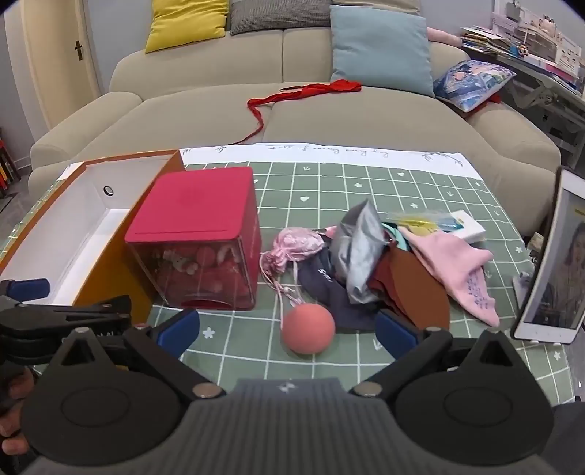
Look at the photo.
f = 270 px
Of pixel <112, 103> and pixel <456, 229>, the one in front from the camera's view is pixel <456, 229>.
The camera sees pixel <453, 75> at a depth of 31.2 inches.
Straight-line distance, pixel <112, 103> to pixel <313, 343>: 52.2 inches.
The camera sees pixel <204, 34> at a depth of 36.4 inches.
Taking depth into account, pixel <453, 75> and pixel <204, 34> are 42.8 inches apart.
